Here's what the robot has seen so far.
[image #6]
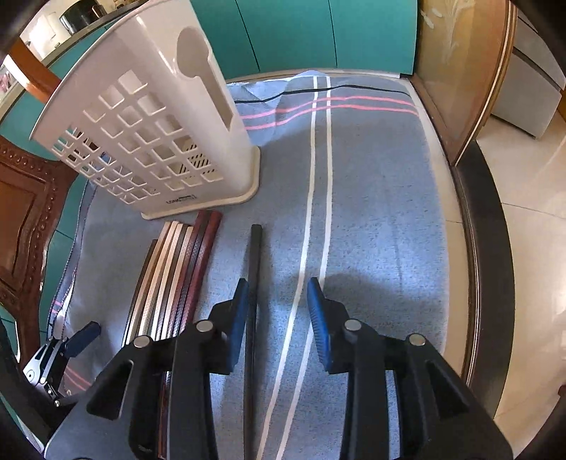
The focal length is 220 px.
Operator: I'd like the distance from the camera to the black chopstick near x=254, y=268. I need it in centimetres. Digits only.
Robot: 13.7
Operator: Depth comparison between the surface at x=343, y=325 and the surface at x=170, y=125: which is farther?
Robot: surface at x=170, y=125
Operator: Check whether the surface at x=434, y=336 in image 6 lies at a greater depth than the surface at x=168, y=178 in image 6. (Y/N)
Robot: N
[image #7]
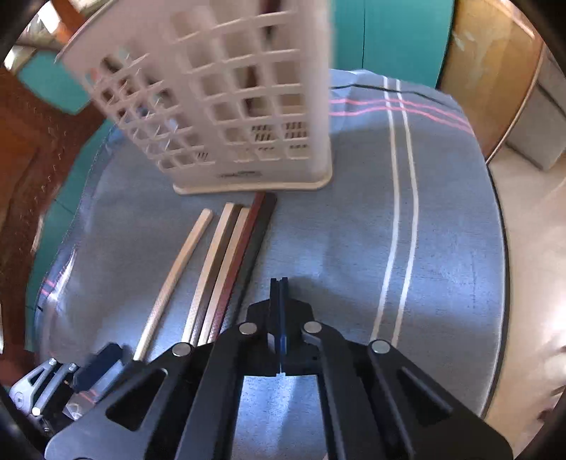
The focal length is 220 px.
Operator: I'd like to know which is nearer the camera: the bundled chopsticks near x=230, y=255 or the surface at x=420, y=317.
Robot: surface at x=420, y=317
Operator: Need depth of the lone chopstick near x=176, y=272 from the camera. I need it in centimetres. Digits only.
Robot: 13.6
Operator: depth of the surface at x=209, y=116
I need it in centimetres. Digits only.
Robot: 10.3
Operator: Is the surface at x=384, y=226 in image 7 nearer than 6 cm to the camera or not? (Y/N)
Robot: N
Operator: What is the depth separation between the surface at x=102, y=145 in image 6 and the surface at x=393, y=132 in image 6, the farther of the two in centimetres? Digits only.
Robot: 5.2
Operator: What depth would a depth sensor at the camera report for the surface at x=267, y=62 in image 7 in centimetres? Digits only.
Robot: 7.4
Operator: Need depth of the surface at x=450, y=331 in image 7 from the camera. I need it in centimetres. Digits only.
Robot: 8.9
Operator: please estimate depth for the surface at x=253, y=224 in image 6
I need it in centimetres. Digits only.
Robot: 15.1
